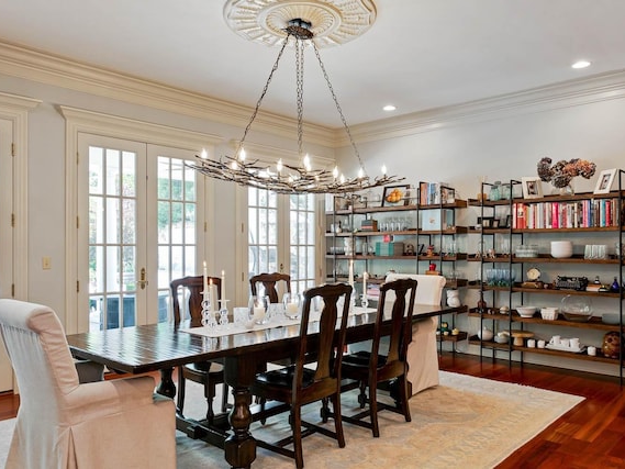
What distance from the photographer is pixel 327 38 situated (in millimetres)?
3623

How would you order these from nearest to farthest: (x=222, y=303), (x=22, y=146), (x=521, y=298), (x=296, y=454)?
1. (x=296, y=454)
2. (x=222, y=303)
3. (x=22, y=146)
4. (x=521, y=298)

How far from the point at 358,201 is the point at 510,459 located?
420cm

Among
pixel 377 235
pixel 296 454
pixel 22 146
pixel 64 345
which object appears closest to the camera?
pixel 64 345

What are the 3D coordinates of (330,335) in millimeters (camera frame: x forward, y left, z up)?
(3080, -103, -594)

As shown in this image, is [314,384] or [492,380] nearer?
[314,384]

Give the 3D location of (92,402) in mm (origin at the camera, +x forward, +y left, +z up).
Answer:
(2299, 970, -742)

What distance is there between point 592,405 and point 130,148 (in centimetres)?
454

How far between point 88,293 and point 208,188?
168cm

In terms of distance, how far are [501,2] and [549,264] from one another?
287cm

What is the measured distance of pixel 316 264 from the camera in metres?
7.06

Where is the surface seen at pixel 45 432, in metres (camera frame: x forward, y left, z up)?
(2.32, 1.19, -0.88)

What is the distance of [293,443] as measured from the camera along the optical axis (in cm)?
292

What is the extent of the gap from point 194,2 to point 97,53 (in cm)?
136

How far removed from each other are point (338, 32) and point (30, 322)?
2602mm

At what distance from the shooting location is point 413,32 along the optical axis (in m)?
3.90

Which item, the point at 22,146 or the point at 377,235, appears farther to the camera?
the point at 377,235

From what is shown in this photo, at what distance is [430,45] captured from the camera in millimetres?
4156

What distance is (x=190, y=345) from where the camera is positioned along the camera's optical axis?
2.80 m

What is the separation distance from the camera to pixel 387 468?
2858 mm

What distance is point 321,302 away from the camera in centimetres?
387

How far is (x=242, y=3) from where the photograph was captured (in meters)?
3.16

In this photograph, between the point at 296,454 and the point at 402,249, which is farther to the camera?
the point at 402,249
